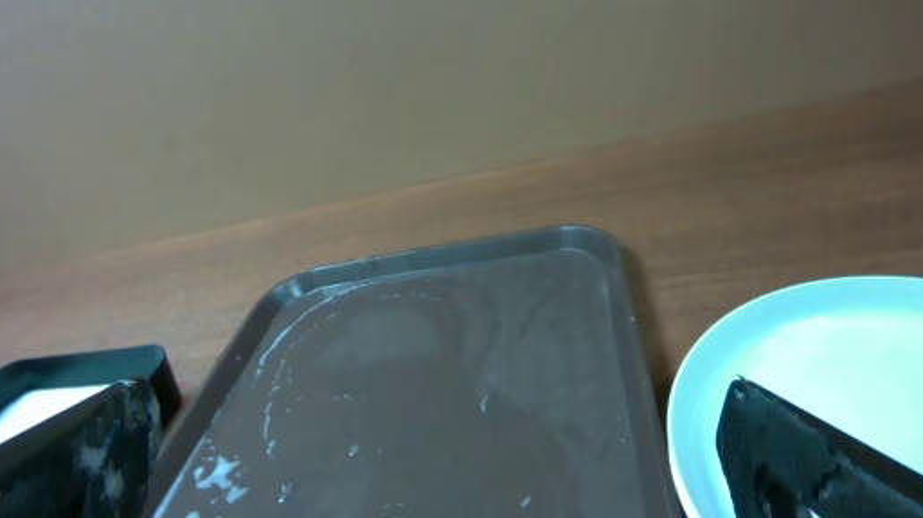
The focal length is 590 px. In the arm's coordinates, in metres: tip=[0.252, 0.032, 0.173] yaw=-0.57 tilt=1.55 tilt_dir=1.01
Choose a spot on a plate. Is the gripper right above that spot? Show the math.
Plate: at (886, 349)
Where the gripper would land: below the picture
Error right in the picture ~ 0.172 m
Error up in the picture ~ 0.148 m
Picture right, in the arm's axes = (cos(yaw), sin(yaw)) = (cos(-0.57), sin(-0.57)) = (0.842, -0.540)
Picture up, in the arm's axes = (-sin(yaw), cos(yaw)) = (0.540, 0.842)
Move = error right * picture right + error up * picture up = 0.172 * (0.842, -0.540) + 0.148 * (0.540, 0.842) = (0.225, 0.032) m
New position = tip + move = (0.252, 0.032) + (0.225, 0.032) = (0.477, 0.064) m
Distance to move = sqrt(0.225**2 + 0.032**2) = 0.227 m
Lined up (within 0.02 m)? 0.227 >= 0.02, so no
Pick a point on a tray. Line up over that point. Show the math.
Tray: at (430, 389)
Where the gripper would land: below the picture
Error right in the picture ~ -0.061 m
Error up in the picture ~ 0.203 m
Picture right, in the arm's axes = (cos(yaw), sin(yaw)) = (cos(-0.57), sin(-0.57)) = (0.842, -0.540)
Picture up, in the arm's axes = (-sin(yaw), cos(yaw)) = (0.540, 0.842)
Move = error right * picture right + error up * picture up = -0.061 * (0.842, -0.540) + 0.203 * (0.540, 0.842) = (0.058, 0.204) m
New position = tip + move = (0.252, 0.032) + (0.058, 0.204) = (0.310, 0.236) m
Distance to move = sqrt(0.058**2 + 0.204**2) = 0.212 m
Lined up to begin with (within 0.02 m)? 0.212 >= 0.02, so no
